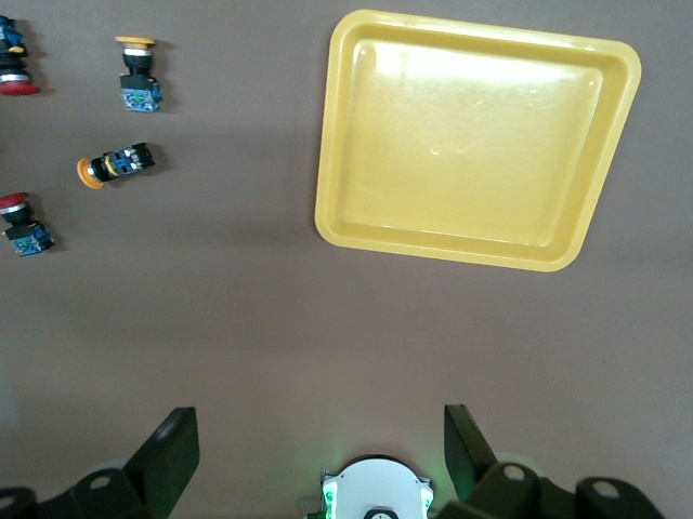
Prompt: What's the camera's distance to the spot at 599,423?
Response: roughly 25.4 inches

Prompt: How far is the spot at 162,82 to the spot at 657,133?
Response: roughly 22.9 inches

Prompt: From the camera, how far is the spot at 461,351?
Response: roughly 23.9 inches

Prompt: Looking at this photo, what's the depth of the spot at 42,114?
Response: roughly 20.1 inches

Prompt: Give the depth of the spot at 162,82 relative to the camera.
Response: roughly 19.3 inches

